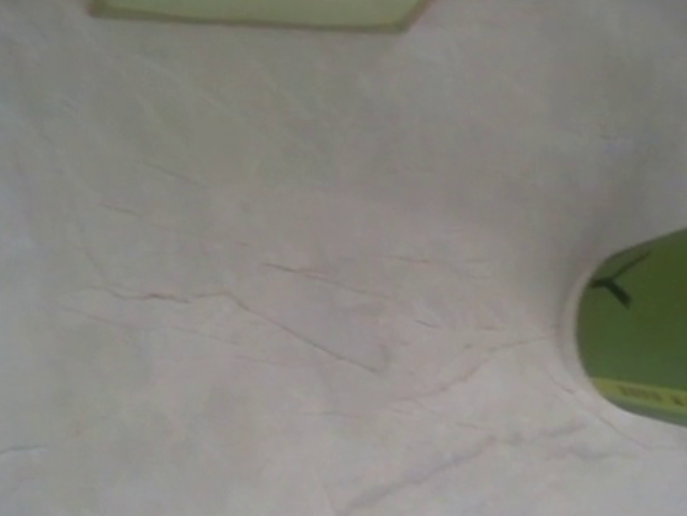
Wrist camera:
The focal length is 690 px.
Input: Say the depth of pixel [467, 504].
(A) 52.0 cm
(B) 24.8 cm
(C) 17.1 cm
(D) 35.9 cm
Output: (B) 24.8 cm
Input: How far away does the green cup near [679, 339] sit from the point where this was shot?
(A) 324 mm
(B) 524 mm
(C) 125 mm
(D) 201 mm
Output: (D) 201 mm
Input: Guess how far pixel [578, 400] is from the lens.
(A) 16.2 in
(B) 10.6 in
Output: (B) 10.6 in
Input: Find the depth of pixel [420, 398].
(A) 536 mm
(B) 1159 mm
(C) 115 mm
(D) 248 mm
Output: (D) 248 mm
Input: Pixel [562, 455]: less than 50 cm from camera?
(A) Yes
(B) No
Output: (A) Yes
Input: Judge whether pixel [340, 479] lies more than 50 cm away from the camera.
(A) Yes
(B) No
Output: (B) No
